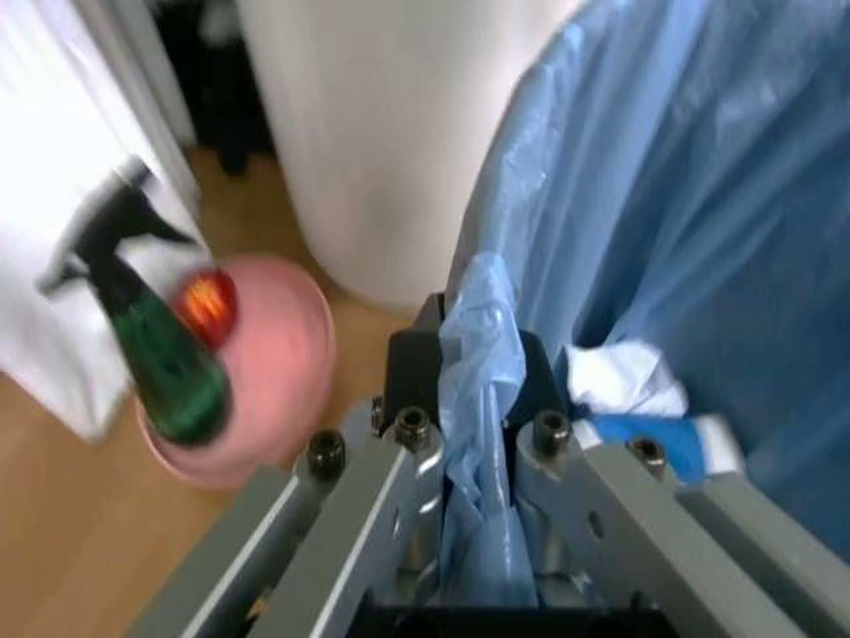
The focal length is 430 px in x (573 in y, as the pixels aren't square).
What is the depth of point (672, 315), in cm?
22.5
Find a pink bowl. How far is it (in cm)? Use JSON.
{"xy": [279, 355], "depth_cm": 48.8}
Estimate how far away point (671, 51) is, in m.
0.15
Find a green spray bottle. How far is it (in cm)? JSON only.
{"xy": [181, 379], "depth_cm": 39.4}
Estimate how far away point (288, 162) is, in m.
0.46
